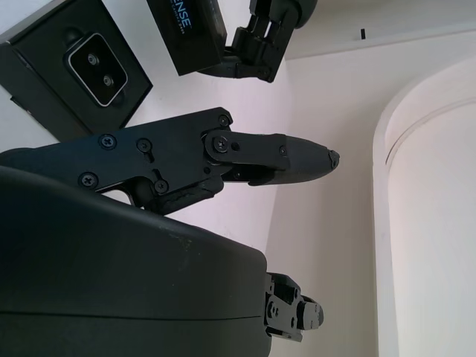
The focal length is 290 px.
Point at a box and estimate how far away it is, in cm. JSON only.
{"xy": [71, 71], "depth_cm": 19.1}
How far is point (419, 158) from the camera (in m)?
0.946
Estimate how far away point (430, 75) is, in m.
0.890
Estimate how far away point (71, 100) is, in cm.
19.2
